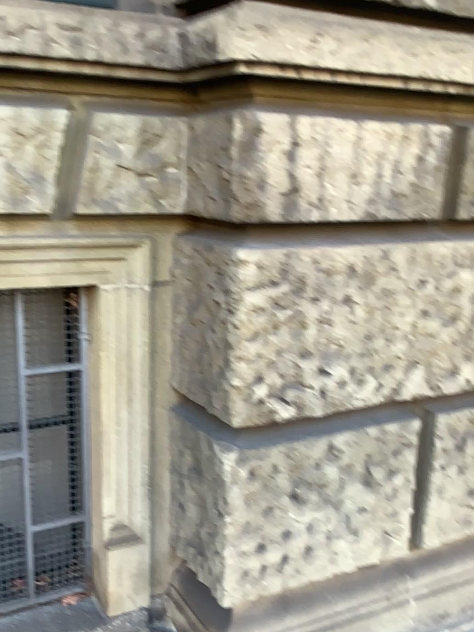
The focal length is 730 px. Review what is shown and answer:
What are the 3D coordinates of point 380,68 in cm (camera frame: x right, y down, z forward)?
(34, -58, 175)

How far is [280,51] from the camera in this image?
5.42ft

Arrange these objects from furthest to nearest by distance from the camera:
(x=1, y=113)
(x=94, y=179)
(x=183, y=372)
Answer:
(x=183, y=372) → (x=94, y=179) → (x=1, y=113)

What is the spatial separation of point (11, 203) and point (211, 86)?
60cm

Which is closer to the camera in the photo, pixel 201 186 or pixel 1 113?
pixel 1 113

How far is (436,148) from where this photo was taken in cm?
193

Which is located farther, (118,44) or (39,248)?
(39,248)

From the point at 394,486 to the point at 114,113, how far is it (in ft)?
4.24

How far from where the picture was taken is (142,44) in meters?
1.75

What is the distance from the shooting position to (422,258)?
1.97 meters

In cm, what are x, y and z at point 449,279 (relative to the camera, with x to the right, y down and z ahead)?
(59, -10, 203)

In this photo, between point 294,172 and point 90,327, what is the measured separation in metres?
0.71

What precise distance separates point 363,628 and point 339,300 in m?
1.04

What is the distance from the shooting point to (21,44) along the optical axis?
1648 millimetres

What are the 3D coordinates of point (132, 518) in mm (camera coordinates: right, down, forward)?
(-313, 603, 2150)

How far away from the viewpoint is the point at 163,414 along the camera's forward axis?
213cm

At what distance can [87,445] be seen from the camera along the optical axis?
2.13 metres

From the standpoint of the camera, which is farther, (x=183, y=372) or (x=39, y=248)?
(x=183, y=372)

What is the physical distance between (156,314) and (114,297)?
145mm

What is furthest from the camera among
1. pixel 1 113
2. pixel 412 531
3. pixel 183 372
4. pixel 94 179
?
pixel 412 531

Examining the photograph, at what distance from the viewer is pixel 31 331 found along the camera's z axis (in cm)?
203

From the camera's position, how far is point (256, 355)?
1784 mm

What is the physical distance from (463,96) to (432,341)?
664 millimetres
